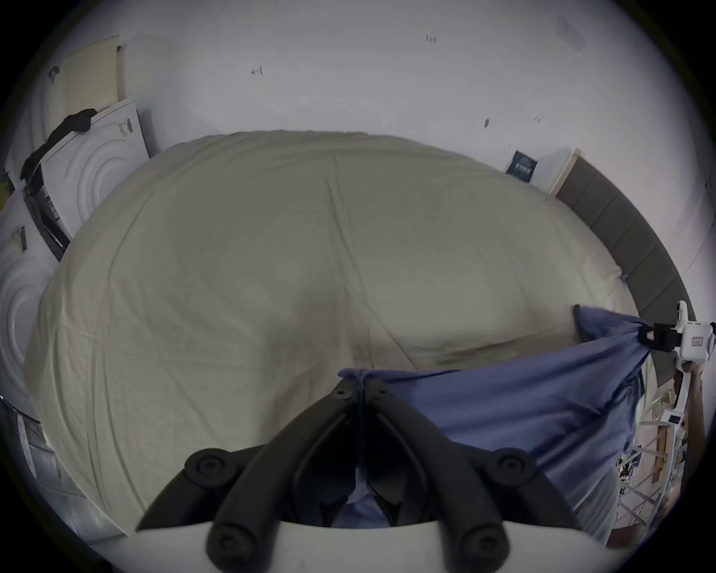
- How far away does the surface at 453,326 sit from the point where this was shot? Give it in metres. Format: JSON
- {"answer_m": 0.236}
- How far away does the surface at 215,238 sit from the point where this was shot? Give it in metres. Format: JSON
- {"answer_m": 0.267}
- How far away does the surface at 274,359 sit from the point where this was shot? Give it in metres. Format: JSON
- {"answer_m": 0.190}
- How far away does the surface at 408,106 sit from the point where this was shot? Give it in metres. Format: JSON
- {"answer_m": 0.634}
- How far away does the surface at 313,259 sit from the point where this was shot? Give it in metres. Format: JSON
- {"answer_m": 0.265}
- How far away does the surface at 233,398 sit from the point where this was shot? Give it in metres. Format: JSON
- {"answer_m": 0.161}
